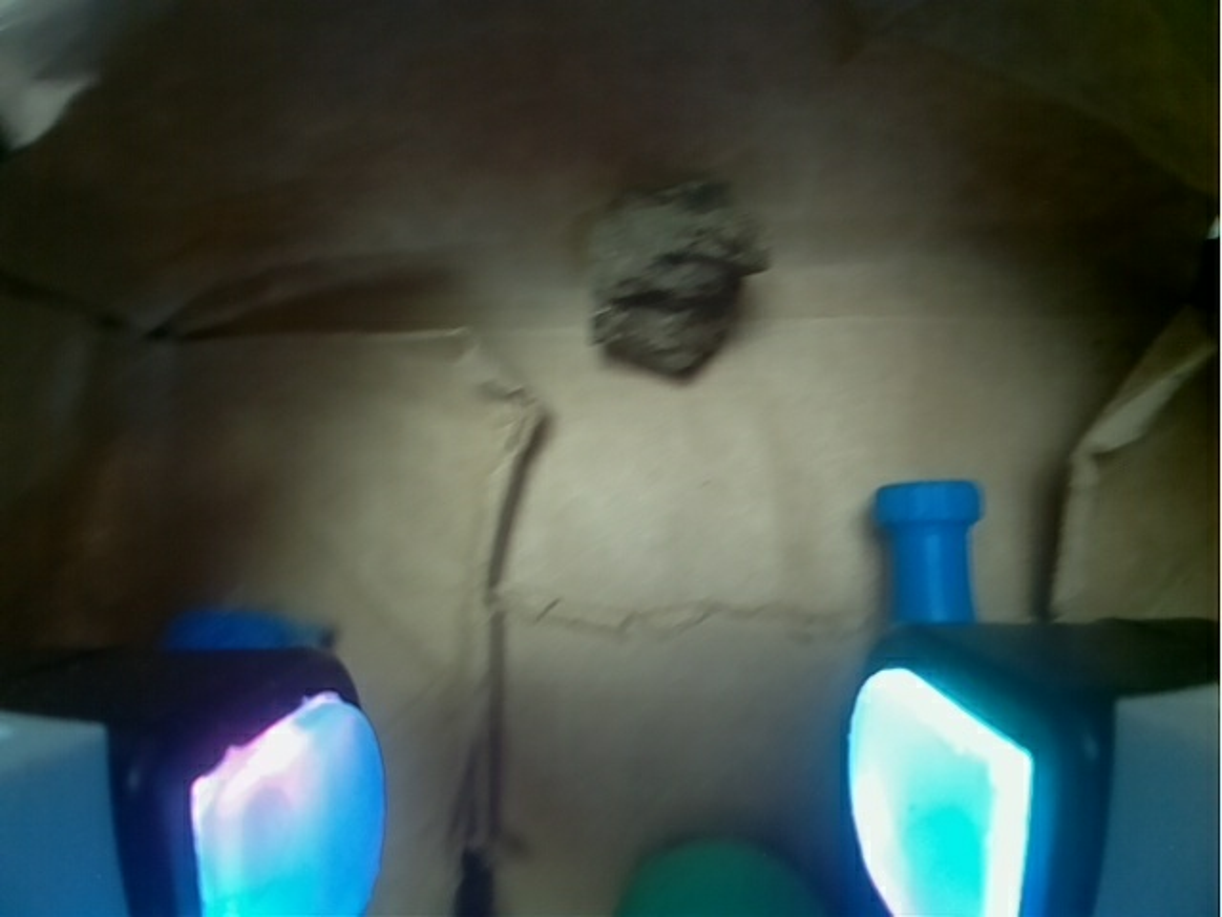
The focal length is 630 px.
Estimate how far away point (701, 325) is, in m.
0.119
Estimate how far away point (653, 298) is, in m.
0.114
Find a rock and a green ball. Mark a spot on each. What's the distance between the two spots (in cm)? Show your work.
Rock: pixel (667, 277), depth ≈ 11.0 cm
Green ball: pixel (716, 885), depth ≈ 9.6 cm
Gap across the image ≈ 9.9 cm
Depth gap = 11.0 − 9.6 = 1.4 cm
Distance = √(gap across the image² + depth gap²) = √(9.9² + 1.4²) = 10.0 cm
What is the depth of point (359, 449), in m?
0.138
